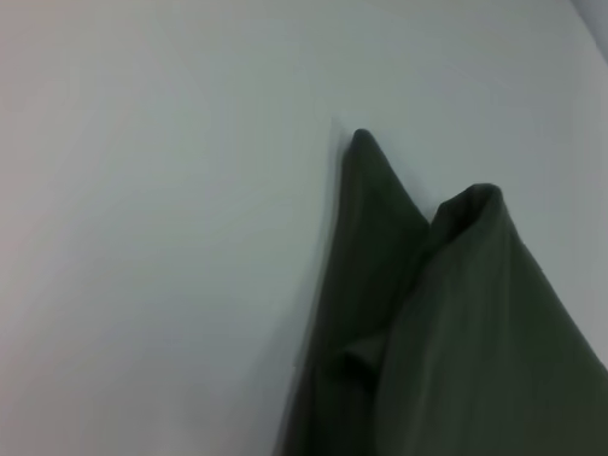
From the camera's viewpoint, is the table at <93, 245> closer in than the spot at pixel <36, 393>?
Nope

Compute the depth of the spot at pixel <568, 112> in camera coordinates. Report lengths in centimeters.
65.8 cm

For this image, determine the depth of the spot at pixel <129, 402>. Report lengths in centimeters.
17.7 cm

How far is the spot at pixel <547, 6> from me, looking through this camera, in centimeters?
75.3 cm

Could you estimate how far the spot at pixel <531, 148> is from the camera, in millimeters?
530 mm

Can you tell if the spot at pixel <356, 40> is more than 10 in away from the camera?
Yep

